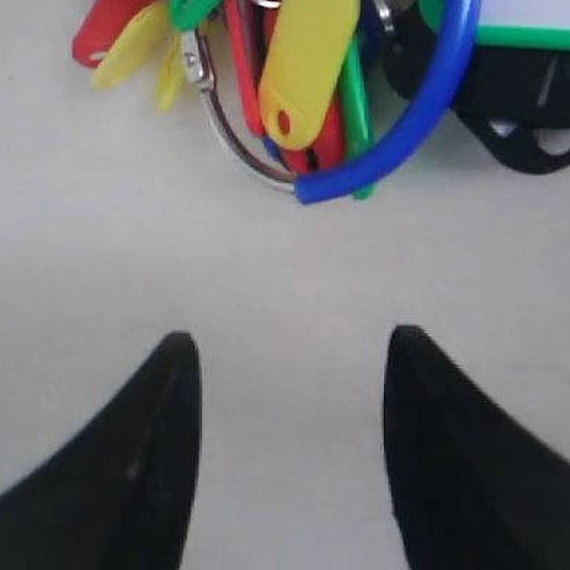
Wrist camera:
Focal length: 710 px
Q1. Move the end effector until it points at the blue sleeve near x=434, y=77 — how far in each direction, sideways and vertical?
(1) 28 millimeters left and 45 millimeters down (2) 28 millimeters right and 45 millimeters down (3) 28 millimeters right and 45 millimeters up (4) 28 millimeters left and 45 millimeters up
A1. 3

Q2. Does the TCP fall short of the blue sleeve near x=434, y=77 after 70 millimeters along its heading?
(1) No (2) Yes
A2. 1

